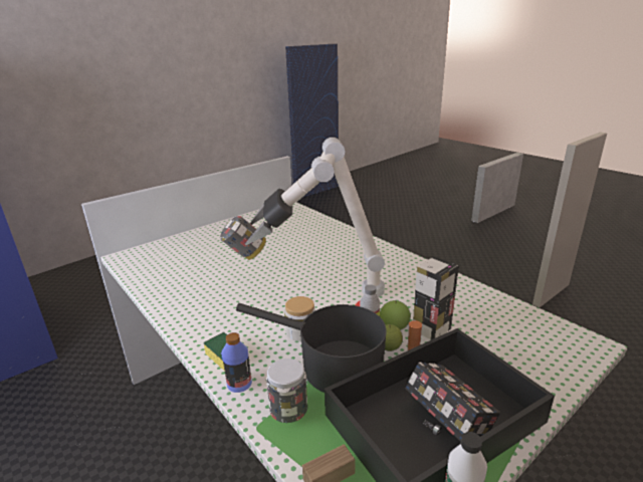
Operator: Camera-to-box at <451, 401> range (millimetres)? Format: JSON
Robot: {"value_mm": 854}
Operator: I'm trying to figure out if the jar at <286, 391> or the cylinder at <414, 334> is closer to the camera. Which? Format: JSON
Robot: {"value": "jar"}
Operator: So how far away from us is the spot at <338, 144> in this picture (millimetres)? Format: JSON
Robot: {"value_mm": 1128}
